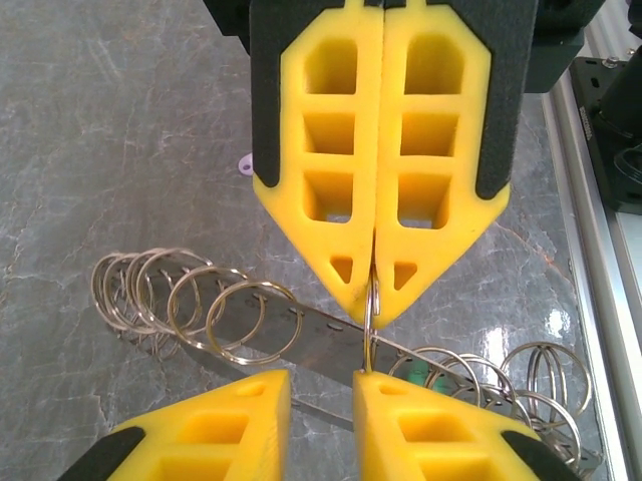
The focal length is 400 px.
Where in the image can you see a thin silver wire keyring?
[371,336]

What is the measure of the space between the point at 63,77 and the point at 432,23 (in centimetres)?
44.1

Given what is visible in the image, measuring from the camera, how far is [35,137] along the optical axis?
0.34 metres

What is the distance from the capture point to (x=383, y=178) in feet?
0.26

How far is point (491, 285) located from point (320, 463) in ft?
0.52

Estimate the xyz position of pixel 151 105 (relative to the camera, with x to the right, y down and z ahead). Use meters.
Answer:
(-0.154, -0.128, 0.369)

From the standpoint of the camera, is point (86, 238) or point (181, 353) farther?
point (86, 238)

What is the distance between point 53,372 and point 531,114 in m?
0.43

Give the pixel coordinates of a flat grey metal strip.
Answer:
[312,342]

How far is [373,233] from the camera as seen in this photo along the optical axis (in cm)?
8.1

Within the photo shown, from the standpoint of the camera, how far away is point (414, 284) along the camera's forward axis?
8.1 centimetres

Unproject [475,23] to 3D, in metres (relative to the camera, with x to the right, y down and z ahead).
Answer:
(0.028, -0.039, 0.069)

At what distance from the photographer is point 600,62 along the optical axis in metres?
0.40

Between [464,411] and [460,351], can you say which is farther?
[460,351]

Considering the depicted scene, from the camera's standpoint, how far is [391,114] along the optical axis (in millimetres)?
75

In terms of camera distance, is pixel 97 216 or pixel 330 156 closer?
pixel 330 156

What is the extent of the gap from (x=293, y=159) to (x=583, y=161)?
346 millimetres

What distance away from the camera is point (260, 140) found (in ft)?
0.27

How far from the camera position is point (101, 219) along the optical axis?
29.5 centimetres
